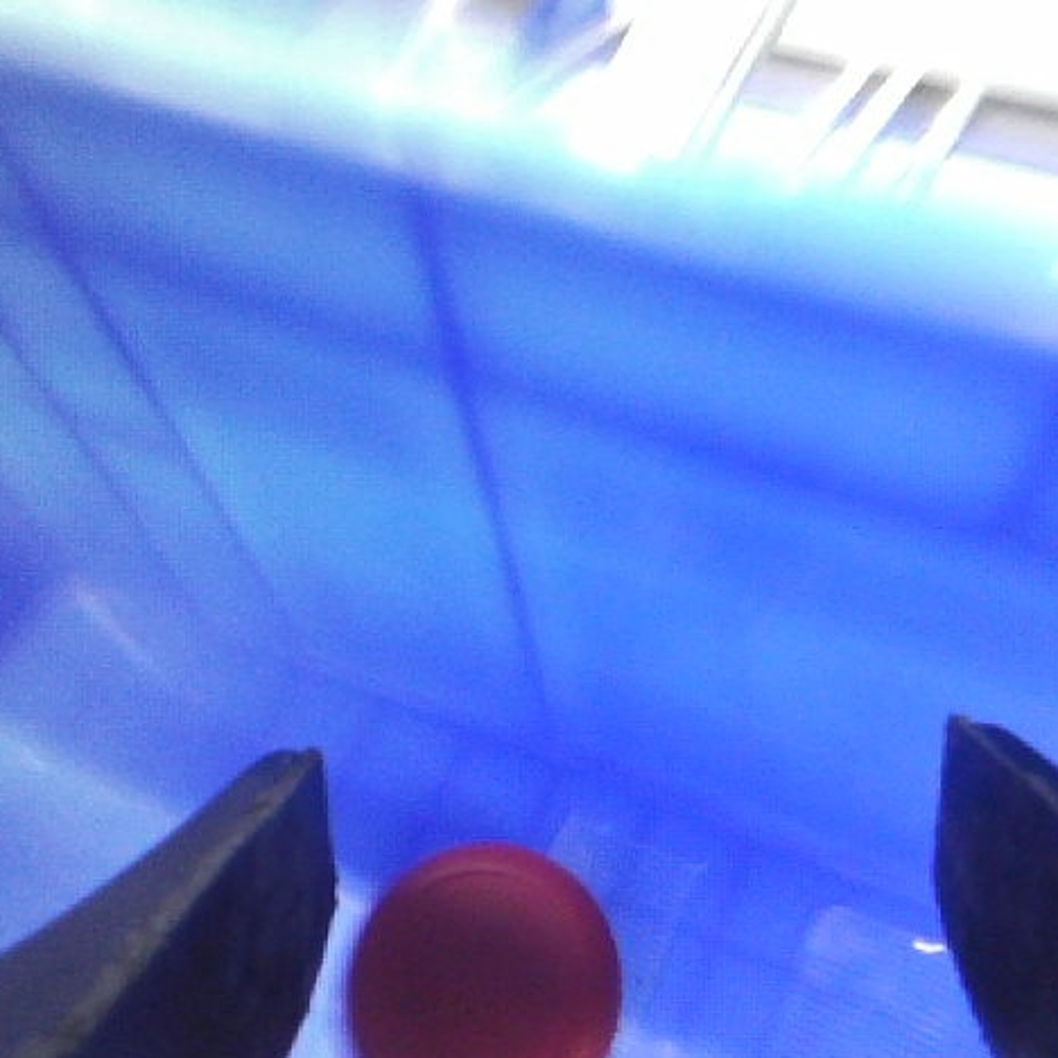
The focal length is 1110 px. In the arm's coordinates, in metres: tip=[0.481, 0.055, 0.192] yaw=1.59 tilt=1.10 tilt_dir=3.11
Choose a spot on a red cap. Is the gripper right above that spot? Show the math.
Red cap: at (484, 961)
Spot straight below the gripper: (610, 1004)
Gap right in the picture ≈ -0.018 m
Gap up in the picture ≈ 0.005 m
Picture right, in the arm's axes = (cos(yaw), sin(yaw)) = (cos(1.59), sin(1.59)) = (-0.019, 1.000)
Picture up, in the arm's axes = (-sin(yaw), cos(yaw)) = (-1.000, -0.019)
Move = gap right × picture right + gap up × picture up = -0.018 × (-0.019, 1.000) + 0.005 × (-1.000, -0.019) = (-0.005, -0.018) m
Target = tip + move = (0.481, 0.055) + (-0.005, -0.018) = (0.476, 0.037) m
Distance to move = √((-0.005)² + (-0.018)²) = 0.019 m
Lined up (within 0.02 m)? 0.019 < 0.02, so yes
